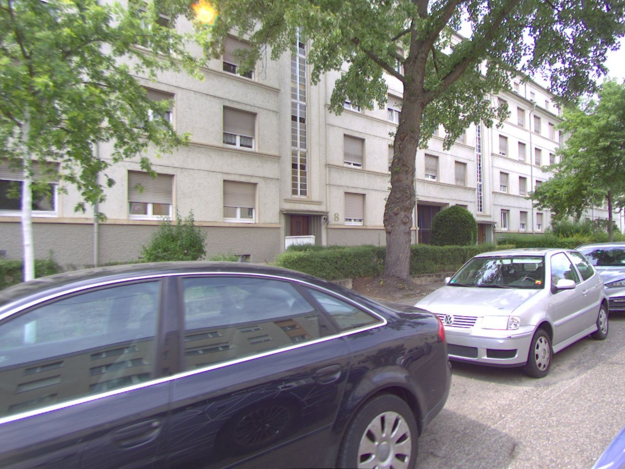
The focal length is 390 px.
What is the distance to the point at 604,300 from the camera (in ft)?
19.8

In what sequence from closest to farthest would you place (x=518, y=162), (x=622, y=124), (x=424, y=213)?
(x=622, y=124) < (x=424, y=213) < (x=518, y=162)

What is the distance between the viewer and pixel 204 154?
51.2 ft

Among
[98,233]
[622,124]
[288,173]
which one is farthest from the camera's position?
[622,124]

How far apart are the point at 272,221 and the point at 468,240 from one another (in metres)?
8.61

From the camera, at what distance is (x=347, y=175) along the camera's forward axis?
66.8ft

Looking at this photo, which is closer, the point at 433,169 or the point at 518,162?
the point at 433,169

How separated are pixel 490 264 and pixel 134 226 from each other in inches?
472

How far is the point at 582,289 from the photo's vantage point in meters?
5.03

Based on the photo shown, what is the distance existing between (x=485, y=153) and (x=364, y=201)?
1464cm

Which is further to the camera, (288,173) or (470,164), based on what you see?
(470,164)

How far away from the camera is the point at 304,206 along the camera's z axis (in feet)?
61.4

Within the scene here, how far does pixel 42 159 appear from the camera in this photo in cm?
766

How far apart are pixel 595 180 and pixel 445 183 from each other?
27.7 ft

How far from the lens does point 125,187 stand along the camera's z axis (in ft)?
45.4

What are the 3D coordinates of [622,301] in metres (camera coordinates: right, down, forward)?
(5.79, 1.19, 7.01)

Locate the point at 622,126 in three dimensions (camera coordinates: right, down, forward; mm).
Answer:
(16723, -5616, 20195)

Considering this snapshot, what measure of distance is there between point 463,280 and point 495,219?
27.9 m

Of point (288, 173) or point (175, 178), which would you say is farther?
point (288, 173)

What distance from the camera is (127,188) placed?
46.2 ft

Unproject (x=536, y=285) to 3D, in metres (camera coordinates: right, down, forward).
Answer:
(2.76, 0.61, 4.67)

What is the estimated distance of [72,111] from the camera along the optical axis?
17.2 feet

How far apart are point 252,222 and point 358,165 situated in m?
7.43
